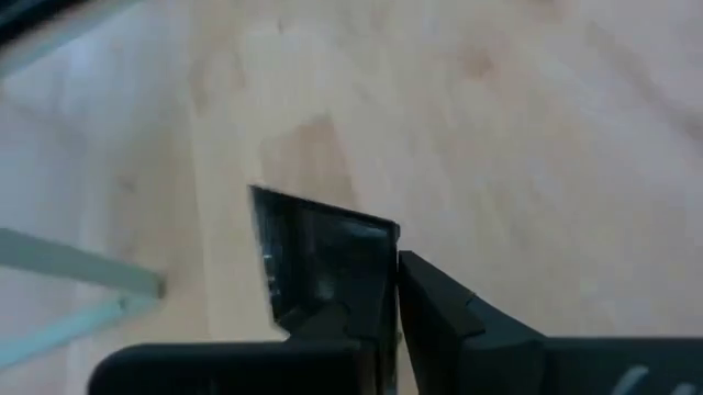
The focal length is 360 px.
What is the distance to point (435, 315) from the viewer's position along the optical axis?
0.228 ft

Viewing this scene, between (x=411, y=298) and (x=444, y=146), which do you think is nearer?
(x=411, y=298)

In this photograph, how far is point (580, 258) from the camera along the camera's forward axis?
0.468 feet

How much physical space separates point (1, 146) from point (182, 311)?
0.273 meters

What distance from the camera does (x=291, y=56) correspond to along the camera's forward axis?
244mm

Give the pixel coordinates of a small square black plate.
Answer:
[324,269]

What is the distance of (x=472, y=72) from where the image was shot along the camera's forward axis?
0.634 feet

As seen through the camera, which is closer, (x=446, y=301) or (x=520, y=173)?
(x=446, y=301)

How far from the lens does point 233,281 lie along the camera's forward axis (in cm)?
18.9

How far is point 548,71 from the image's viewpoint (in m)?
0.179

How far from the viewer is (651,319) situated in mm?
128

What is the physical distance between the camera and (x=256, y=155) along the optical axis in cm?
21.9

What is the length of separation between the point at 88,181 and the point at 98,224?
4.3 cm

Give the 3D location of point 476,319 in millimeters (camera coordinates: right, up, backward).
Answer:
(22, -21, -64)

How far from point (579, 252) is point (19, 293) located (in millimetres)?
330

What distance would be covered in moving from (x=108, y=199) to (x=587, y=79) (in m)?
0.299

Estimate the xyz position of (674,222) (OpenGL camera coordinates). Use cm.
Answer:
(12.5, -0.8, -13.7)

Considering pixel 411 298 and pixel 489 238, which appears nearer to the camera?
pixel 411 298
